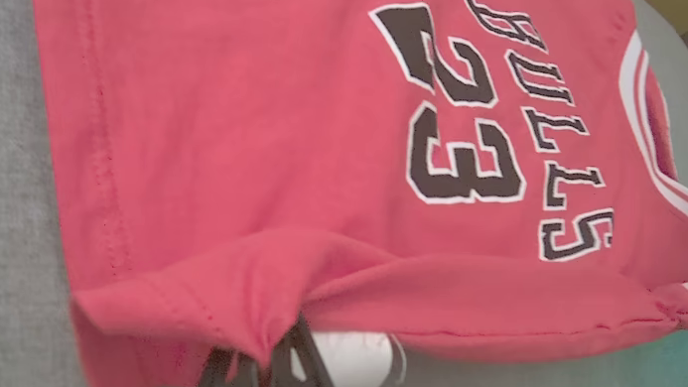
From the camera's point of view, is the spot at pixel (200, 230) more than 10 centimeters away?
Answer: yes
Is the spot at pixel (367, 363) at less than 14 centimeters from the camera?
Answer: yes
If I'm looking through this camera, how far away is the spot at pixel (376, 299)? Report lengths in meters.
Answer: 0.125 meters
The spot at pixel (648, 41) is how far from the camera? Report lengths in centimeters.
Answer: 50.1 centimeters
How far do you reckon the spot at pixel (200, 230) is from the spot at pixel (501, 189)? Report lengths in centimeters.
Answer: 15.1 centimeters
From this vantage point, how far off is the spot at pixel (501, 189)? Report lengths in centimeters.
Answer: 23.9 centimeters
